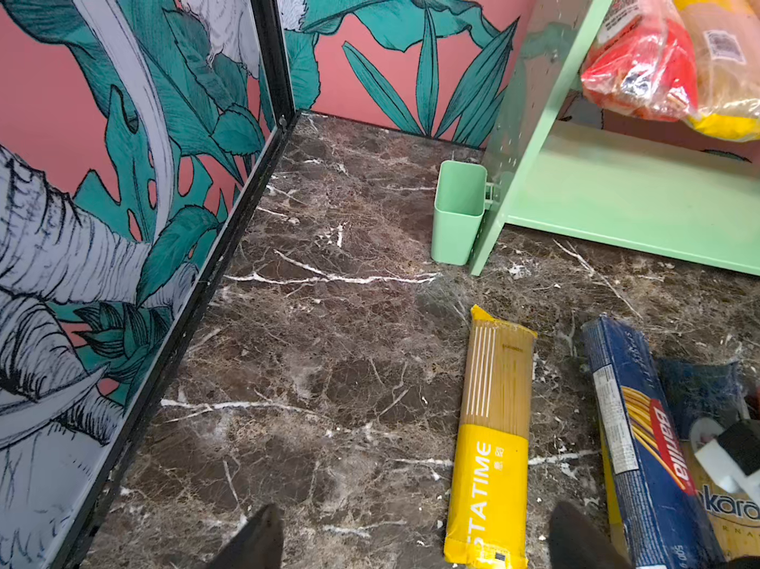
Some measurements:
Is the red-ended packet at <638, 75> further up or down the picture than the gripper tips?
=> up
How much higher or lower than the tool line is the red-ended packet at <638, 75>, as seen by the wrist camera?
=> 11.1 centimetres up
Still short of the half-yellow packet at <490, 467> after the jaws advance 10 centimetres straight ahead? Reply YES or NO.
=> YES
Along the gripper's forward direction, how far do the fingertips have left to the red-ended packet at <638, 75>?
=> 21.7 centimetres
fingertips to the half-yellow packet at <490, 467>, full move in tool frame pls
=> 8.4 centimetres to the right, 21.7 centimetres down, 21.1 centimetres forward
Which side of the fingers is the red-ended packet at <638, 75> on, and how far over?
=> 15.2 centimetres to the right
